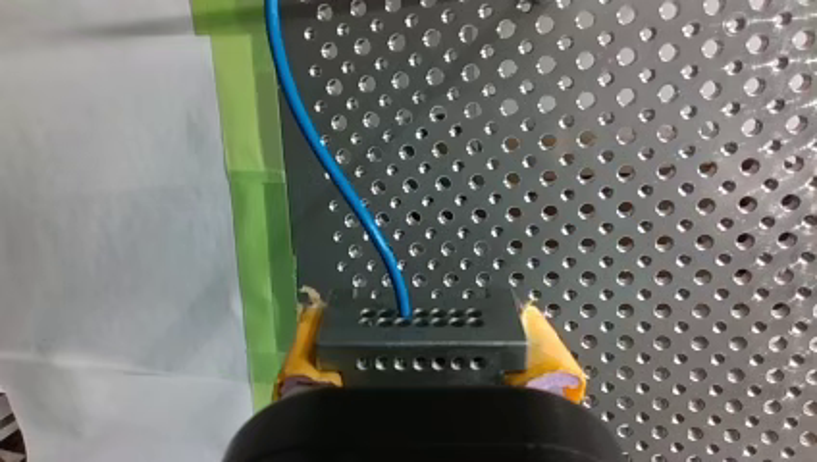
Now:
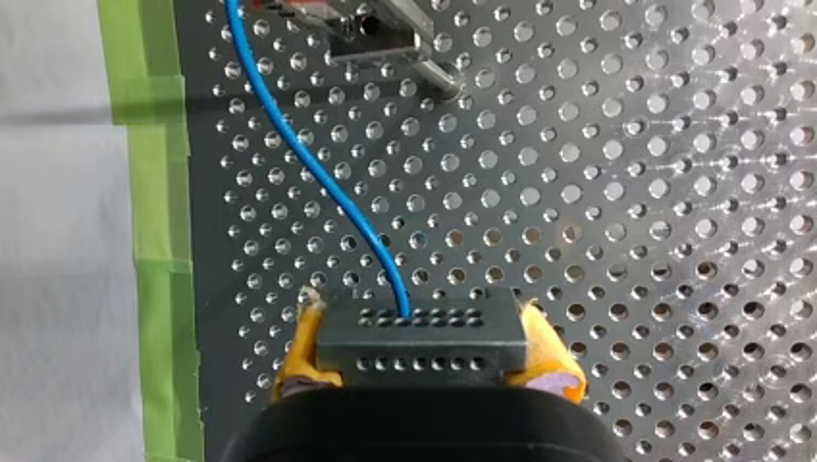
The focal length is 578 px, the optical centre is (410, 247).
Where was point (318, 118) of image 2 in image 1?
[409, 22]
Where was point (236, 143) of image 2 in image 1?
[324, 51]
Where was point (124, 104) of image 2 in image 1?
[205, 13]
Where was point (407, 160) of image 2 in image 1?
[501, 64]
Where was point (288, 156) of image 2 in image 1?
[378, 64]
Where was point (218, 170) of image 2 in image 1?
[308, 79]
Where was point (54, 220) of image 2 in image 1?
[140, 134]
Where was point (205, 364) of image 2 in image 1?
[301, 267]
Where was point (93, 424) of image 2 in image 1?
[194, 324]
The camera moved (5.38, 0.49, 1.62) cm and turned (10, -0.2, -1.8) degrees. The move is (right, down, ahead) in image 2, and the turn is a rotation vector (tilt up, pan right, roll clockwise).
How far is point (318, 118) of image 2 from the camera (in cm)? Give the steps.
Match in image 1: (409, 22)
Lens distortion: small
Corrected for the turn = (409, 22) rotated by (-10, 0.2, 1.8) degrees = (416, 132)
Shift in x = 416 - 318 = 98 px
Pixels from centre = 416 - 410 = 6 px
Depth = (focal length × move right - pixels from centre × move ahead) / shift = (578 × 5.38 - 6 × 1.62) / 98 = (3109.64 - 9.72) / 98 = 3099.92 / 98 = 31.6 cm
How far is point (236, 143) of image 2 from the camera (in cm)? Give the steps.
Match in image 1: (324, 51)
Lens distortion: small
Corrected for the turn = (324, 51) rotated by (-10, 0.2, 1.8) degrees = (334, 156)
Shift in x = 334 - 236 = 98 px
Pixels from centre = 334 - 410 = -76 px
Depth = (focal length × move right - pixels from centre × move ahead) / shift = (578 × 5.38 - (-76) × 1.62) / 98 = (3109.64 - (-123.12)) / 98 = 3232.76 / 98 = 33.0 cm
